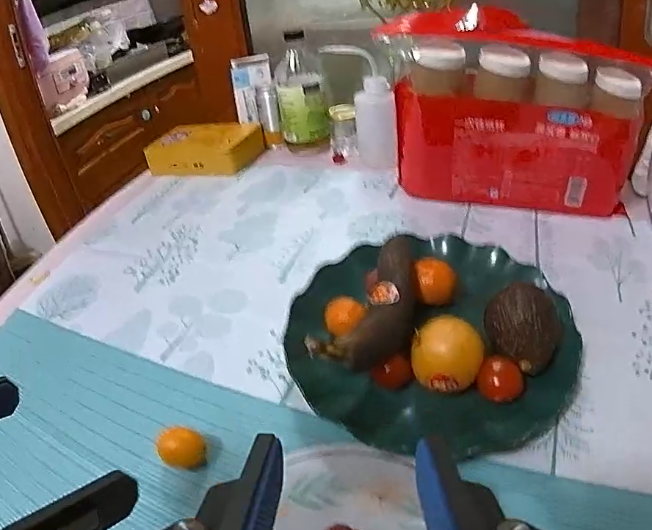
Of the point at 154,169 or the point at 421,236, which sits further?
the point at 154,169

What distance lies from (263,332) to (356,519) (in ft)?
0.624

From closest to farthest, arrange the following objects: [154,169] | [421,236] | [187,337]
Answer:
[187,337], [421,236], [154,169]

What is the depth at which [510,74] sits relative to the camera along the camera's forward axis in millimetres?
409

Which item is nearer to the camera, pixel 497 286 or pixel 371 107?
pixel 497 286

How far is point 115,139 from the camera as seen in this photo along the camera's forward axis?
147.2cm

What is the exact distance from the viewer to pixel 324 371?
0.338 meters

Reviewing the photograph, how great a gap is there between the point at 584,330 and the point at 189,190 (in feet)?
1.821

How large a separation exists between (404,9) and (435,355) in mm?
555

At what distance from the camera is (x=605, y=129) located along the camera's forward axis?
0.405m

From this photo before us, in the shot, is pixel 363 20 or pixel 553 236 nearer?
pixel 553 236

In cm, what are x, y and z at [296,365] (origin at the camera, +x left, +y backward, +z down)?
(2.3, -33.1, 7.6)

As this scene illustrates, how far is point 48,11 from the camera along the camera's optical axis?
4.748 feet

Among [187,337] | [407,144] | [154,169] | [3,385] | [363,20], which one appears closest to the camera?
[3,385]

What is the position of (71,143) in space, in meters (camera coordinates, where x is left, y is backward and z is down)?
(0.839, -1.284, -0.429)

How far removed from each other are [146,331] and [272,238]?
179 mm

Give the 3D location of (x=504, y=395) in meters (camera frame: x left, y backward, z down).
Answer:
(-0.127, -0.290, 0.090)

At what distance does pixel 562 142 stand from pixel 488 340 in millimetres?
253

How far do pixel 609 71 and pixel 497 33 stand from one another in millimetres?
131

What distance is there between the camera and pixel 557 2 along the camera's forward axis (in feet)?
1.702

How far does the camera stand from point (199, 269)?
0.485 meters

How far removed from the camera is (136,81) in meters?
1.500

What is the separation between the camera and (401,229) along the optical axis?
0.501 meters
